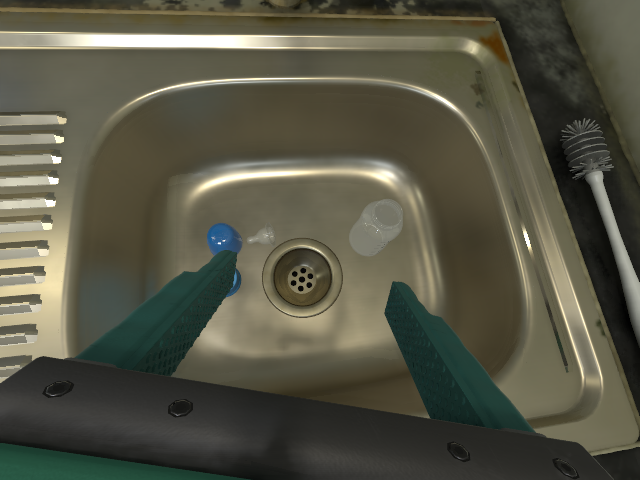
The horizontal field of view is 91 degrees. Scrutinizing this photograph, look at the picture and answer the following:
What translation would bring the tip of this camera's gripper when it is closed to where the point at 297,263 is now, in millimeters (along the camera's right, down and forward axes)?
(-30, 8, 278)

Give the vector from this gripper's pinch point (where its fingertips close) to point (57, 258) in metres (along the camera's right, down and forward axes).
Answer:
(-0.231, -0.012, 0.078)

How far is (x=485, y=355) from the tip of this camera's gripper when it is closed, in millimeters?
243

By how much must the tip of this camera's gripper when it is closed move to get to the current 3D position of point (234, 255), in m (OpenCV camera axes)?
(-0.048, -0.019, -0.013)

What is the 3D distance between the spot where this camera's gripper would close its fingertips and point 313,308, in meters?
0.25

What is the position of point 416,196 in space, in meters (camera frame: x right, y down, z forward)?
(0.152, -0.069, 0.498)

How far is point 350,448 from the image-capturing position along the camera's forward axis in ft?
0.20

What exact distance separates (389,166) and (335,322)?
25.8 cm

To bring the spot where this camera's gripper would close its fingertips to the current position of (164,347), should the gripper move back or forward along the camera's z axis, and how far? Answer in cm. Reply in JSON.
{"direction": "back", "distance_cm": 9.9}

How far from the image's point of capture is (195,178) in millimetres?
469

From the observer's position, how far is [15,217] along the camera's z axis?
11.42 inches

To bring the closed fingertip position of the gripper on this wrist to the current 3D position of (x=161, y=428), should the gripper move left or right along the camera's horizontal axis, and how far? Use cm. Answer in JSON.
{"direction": "left", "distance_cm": 2.5}

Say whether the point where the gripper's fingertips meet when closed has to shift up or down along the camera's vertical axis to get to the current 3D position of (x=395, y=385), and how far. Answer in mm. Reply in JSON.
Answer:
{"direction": "down", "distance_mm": 138}

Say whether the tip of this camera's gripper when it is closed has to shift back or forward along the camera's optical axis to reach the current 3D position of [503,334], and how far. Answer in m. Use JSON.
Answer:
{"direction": "forward", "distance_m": 0.128}

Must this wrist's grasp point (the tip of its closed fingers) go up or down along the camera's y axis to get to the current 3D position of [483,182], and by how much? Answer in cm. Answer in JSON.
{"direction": "up", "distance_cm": 9.7}

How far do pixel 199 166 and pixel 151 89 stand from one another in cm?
13.2

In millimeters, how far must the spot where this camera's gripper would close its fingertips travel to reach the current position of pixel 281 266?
269

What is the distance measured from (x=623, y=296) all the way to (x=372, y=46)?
394mm

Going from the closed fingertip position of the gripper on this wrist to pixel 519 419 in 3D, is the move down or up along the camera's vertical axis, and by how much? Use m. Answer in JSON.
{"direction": "down", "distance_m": 0.027}

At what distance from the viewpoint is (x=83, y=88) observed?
33.8 centimetres
